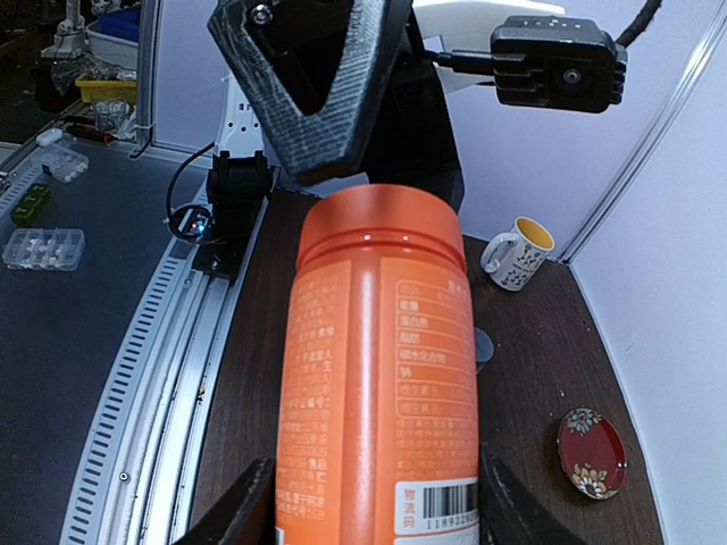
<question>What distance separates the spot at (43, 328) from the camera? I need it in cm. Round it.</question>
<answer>36 cm</answer>
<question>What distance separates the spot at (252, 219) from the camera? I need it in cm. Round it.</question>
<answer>63 cm</answer>
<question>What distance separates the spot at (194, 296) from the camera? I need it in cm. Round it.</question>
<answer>48 cm</answer>
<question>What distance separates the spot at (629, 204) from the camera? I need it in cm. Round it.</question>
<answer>73 cm</answer>
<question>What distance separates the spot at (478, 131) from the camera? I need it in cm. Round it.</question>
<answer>70 cm</answer>
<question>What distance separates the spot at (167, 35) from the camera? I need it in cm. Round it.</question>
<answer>54 cm</answer>
